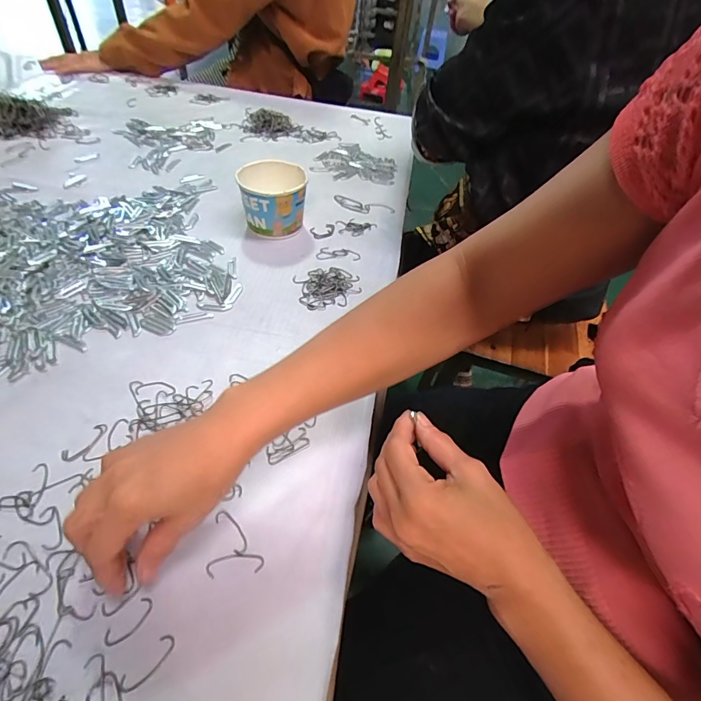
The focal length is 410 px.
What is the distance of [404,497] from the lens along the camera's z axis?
0.812 ft

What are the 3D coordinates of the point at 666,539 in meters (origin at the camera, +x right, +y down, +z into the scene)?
(0.150, 0.090, 0.193)

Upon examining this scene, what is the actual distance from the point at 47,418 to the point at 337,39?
97.7 centimetres

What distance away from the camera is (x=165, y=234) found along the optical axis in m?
0.546

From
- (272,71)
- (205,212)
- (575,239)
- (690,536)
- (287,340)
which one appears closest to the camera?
(690,536)

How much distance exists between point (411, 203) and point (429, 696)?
0.727 metres

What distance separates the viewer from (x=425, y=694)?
1.154 feet

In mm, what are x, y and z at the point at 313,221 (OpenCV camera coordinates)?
(-55, -192, 602)

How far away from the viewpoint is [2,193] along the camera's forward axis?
58.6 cm

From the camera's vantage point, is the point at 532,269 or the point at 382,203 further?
the point at 382,203

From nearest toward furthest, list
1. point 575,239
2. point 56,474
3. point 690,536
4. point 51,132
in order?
1. point 690,536
2. point 575,239
3. point 56,474
4. point 51,132

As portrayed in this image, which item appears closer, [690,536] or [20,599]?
[690,536]

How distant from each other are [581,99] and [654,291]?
307mm

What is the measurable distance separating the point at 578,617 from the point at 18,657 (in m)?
0.338

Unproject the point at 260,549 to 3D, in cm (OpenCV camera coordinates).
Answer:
(-6.8, 15.1, 30.7)

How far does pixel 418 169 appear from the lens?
75.2 cm

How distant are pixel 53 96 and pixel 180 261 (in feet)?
2.002

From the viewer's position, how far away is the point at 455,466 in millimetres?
263

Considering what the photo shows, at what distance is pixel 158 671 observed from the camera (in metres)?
0.256

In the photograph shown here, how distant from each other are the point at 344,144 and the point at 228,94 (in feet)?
1.095

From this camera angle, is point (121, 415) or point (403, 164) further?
point (403, 164)

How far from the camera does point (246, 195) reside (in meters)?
0.521

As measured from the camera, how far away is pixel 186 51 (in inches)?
35.41
